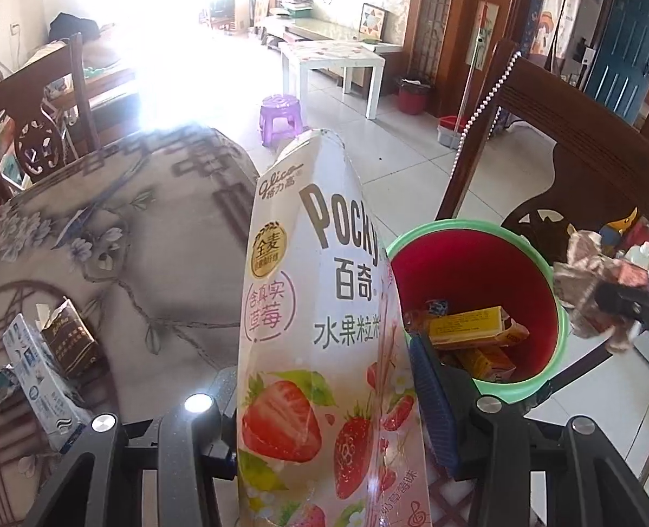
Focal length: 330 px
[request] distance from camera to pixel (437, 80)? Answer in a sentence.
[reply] The depth is 199 centimeters.
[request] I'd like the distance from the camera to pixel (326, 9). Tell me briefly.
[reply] Looks like 262 centimeters.
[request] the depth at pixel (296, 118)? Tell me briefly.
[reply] Close to 180 centimeters.
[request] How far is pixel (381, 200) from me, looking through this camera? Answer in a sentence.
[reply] The camera is 154 centimeters from pixel (381, 200).
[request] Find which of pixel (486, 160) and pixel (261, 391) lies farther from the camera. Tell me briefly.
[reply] Looks like pixel (486, 160).
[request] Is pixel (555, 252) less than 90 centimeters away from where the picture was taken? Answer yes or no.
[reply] Yes
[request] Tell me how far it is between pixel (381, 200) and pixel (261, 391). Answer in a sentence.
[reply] The distance is about 153 centimeters.
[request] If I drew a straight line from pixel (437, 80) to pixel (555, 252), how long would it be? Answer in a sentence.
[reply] The distance is about 209 centimeters.
